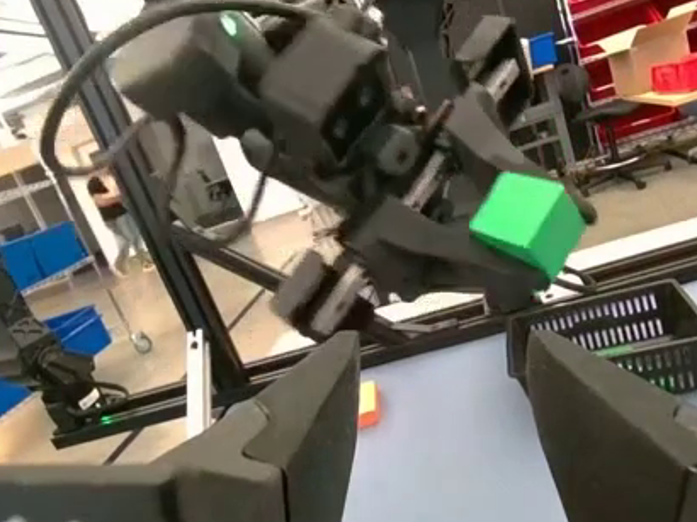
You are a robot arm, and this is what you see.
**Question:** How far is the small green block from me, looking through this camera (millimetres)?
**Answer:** 207 mm

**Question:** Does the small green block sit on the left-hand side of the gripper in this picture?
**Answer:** no

